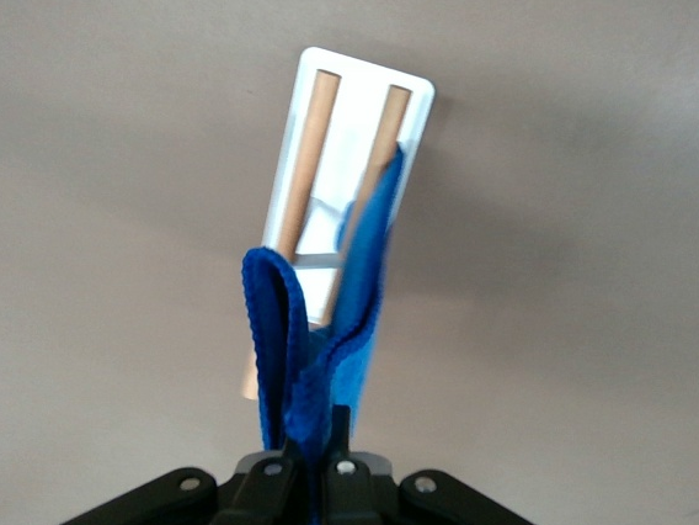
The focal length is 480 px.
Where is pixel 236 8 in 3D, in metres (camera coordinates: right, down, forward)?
(-0.086, -0.193, 0.365)

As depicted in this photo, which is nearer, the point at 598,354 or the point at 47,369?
the point at 598,354

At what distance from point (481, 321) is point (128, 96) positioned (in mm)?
373

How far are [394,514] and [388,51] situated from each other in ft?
1.125

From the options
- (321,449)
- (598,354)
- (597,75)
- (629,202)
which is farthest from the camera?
(598,354)

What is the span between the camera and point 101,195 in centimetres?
43.6

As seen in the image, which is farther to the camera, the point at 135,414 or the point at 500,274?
the point at 135,414

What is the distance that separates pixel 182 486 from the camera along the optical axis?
110 mm

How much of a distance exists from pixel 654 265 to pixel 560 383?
0.147m

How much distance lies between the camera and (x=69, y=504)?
0.619m

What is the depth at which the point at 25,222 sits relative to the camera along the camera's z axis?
45.3 cm

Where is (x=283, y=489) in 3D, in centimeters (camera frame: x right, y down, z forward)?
(-1.5, 5.3, 11.0)

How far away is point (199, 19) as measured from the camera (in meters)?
0.370

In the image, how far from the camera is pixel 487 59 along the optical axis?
36.7 cm

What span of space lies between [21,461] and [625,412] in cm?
71.5

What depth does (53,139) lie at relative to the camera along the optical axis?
41.8 cm

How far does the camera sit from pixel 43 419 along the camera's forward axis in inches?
21.98

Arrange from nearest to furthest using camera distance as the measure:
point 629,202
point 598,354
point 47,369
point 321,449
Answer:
point 321,449 → point 629,202 → point 598,354 → point 47,369

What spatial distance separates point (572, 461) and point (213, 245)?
454mm

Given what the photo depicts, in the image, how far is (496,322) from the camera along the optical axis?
460 mm

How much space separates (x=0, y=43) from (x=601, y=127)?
19.25 inches

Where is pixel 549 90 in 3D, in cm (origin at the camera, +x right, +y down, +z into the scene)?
(15.6, -13.4, 37.2)

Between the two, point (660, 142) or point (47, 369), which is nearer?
point (660, 142)
